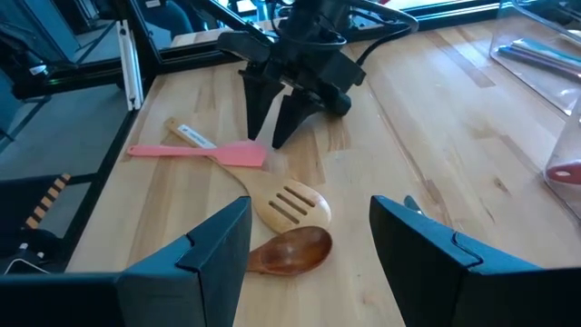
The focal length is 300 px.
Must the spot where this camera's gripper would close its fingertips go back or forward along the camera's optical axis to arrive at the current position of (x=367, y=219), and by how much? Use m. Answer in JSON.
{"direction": "forward", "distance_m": 0.179}

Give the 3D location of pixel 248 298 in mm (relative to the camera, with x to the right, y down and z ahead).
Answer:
(-35, 116, 250)

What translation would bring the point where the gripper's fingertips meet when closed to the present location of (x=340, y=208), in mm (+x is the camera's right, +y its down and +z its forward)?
(42, 29, 192)

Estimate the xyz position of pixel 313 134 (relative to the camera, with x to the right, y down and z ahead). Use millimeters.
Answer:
(32, -35, 387)

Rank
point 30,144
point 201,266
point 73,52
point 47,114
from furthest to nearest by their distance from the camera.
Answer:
1. point 73,52
2. point 47,114
3. point 30,144
4. point 201,266

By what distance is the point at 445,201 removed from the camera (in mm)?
290

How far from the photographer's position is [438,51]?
0.493 meters

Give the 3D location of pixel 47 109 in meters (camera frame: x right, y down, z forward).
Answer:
(-1.864, -0.400, 2.251)

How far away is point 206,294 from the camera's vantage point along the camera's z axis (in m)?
0.060

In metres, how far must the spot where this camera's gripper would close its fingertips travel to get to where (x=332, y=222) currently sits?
0.190

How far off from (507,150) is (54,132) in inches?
99.51

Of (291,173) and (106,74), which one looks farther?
(106,74)

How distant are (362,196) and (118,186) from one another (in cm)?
29.5

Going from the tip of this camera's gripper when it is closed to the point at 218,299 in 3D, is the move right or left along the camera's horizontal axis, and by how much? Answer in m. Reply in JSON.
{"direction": "left", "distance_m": 0.027}

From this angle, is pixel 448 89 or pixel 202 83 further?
pixel 202 83

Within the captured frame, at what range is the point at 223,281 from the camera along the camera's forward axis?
0.072 m

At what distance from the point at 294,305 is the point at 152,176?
24.1cm

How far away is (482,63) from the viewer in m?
0.451

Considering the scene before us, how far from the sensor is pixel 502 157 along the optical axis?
318 mm

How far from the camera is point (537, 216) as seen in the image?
265 mm

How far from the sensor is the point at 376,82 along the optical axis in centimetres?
45.3

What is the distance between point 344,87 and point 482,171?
0.559ft

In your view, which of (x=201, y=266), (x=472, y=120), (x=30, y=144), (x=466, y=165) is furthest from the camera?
(x=30, y=144)

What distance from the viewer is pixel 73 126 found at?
2029 mm

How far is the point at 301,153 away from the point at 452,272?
0.304 m

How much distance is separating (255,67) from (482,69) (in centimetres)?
35.0

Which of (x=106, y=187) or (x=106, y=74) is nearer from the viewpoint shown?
(x=106, y=187)
